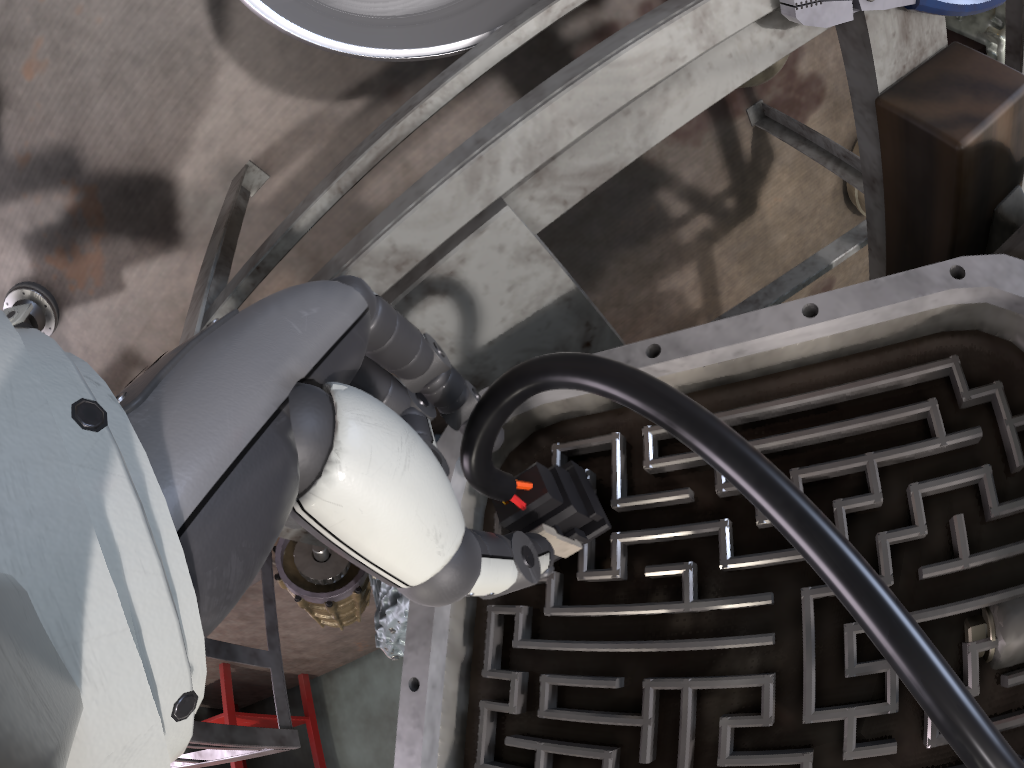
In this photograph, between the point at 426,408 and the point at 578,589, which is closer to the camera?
the point at 426,408

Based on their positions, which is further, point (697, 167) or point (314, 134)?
point (697, 167)

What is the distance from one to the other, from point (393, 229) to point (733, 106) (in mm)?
714

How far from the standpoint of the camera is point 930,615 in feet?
0.32

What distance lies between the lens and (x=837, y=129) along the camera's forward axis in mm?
736

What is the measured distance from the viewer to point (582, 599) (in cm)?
17.1

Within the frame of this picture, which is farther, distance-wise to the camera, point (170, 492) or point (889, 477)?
point (889, 477)

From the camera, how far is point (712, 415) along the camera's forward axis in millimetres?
103

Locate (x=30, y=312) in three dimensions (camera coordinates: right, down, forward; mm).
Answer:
(-661, -98, 484)

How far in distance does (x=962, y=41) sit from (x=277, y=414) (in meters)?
0.94

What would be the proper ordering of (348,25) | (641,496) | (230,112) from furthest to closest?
(230,112), (348,25), (641,496)

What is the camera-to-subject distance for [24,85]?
12.94 inches

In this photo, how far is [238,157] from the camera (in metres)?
0.52

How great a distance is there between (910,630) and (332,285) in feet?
0.43

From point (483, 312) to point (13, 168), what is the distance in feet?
2.19

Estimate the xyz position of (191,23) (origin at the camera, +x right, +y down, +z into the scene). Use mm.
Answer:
(-345, -388, 383)

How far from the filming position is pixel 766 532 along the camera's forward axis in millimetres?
146

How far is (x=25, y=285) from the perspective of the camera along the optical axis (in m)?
0.48

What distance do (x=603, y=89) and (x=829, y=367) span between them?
128mm

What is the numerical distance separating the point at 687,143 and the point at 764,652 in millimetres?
742

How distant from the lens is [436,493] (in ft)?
0.28

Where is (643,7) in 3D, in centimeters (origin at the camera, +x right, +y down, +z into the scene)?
(16.8, -48.1, 52.2)

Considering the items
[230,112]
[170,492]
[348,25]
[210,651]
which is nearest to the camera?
[170,492]
